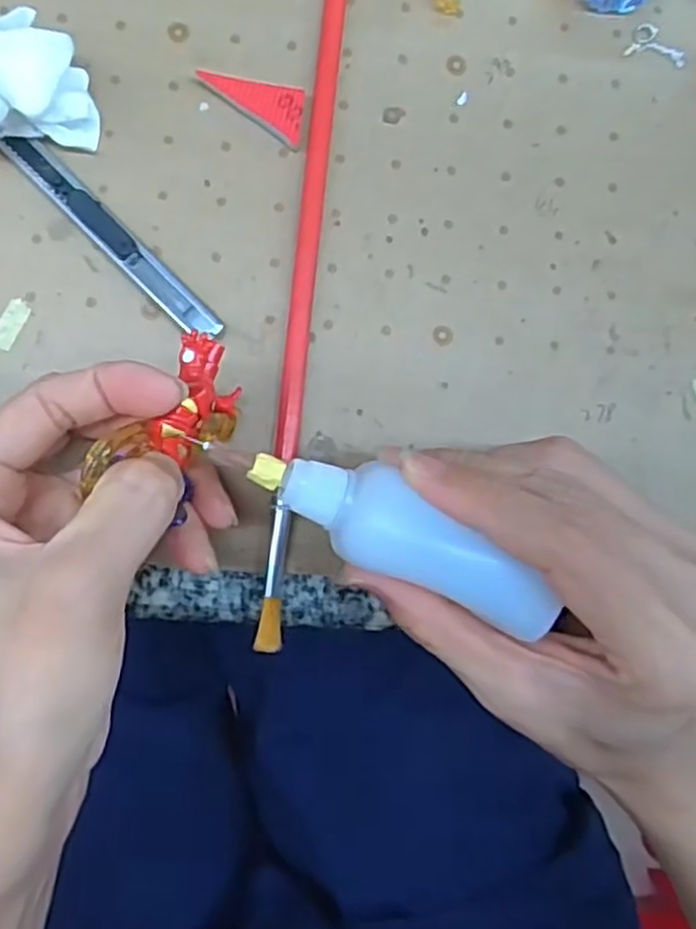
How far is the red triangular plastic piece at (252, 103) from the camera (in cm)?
26.1
